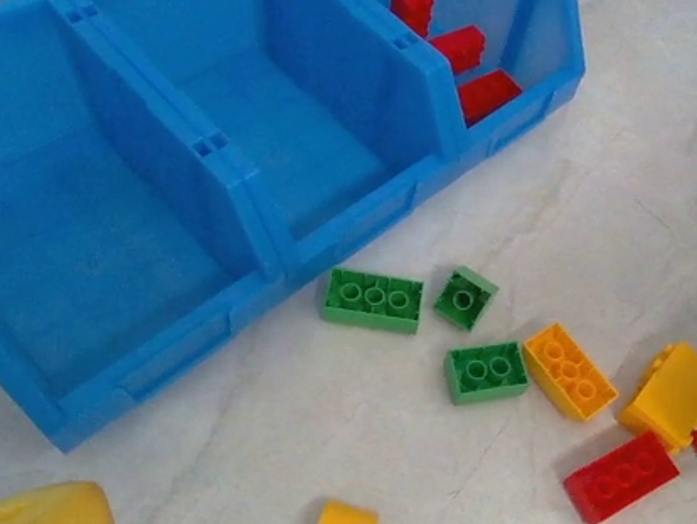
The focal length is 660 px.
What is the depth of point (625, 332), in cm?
48.1
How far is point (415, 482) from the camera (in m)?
0.402
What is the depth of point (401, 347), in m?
0.448
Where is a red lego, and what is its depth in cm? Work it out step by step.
Position in the image: (635, 467)
Opposite edges: (574, 505), (666, 451)
Size in the image = √((666 - 574)² + (505 - 451)²) = 107 px
Actual size ≈ 6.7 cm
Depth = focal length × actual size / size in the image = 660 × 6.7 / 107 = 41.3 cm
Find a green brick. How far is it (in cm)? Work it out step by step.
Position in the image: (362, 299)
Opposite edges: (327, 293), (420, 309)
Size in the image = √((420 - 327)² + (309 - 293)²) = 94 px
Actual size ≈ 6.3 cm
Depth = focal length × actual size / size in the image = 660 × 6.3 / 94 = 44.2 cm
